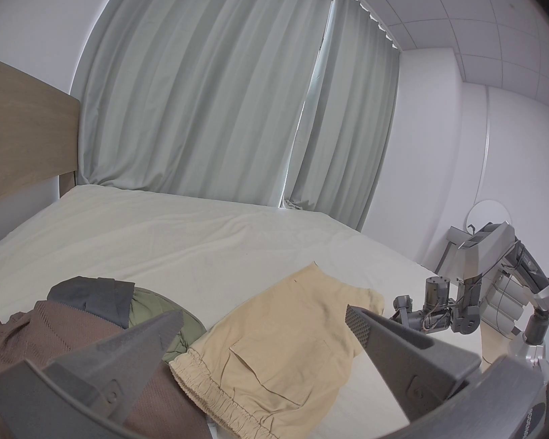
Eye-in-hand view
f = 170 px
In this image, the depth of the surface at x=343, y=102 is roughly 53.4 in.
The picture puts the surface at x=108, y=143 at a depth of 26.0 in.
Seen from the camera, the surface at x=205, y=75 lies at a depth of 32.0 in.
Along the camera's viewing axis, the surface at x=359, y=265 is 26.9 in out.
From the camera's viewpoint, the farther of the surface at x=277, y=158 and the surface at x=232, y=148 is the surface at x=277, y=158.
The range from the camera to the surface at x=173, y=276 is 13.0 in.
